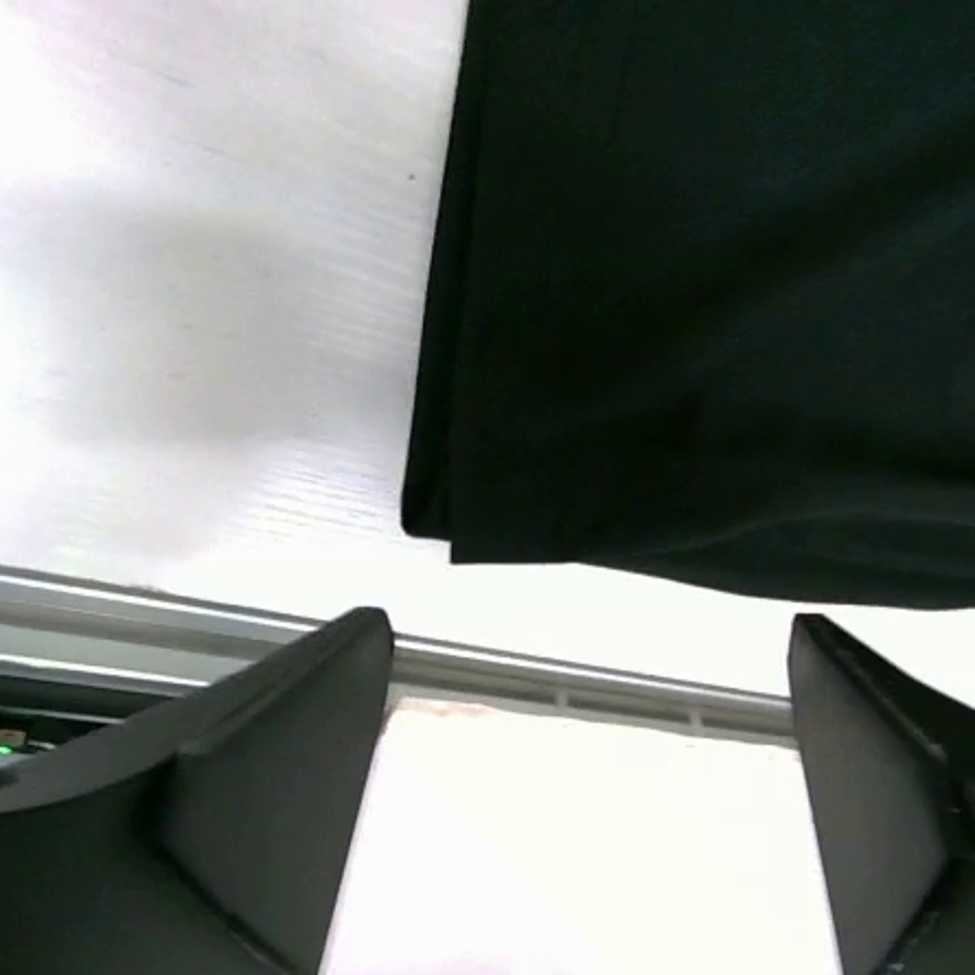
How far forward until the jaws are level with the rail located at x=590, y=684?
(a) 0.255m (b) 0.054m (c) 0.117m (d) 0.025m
(b) 0.054m

